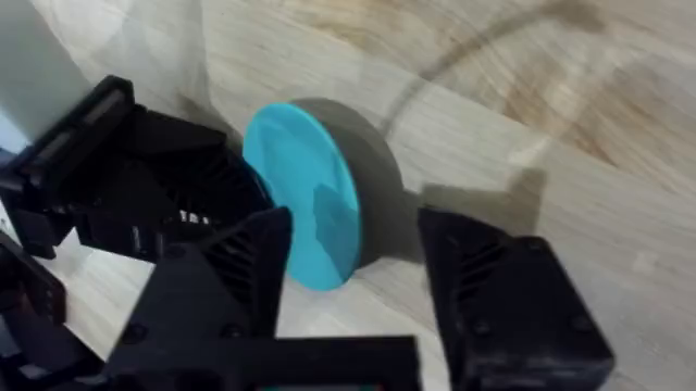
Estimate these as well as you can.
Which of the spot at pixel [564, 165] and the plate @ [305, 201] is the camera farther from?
plate @ [305, 201]
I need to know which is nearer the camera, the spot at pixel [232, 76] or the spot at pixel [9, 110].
spot at pixel [9, 110]
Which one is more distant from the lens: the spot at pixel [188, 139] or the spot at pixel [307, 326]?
spot at pixel [307, 326]
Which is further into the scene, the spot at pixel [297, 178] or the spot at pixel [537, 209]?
spot at pixel [297, 178]
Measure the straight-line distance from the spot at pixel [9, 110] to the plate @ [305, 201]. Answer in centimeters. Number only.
14.9
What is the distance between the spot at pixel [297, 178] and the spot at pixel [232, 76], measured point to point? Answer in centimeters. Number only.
8.4
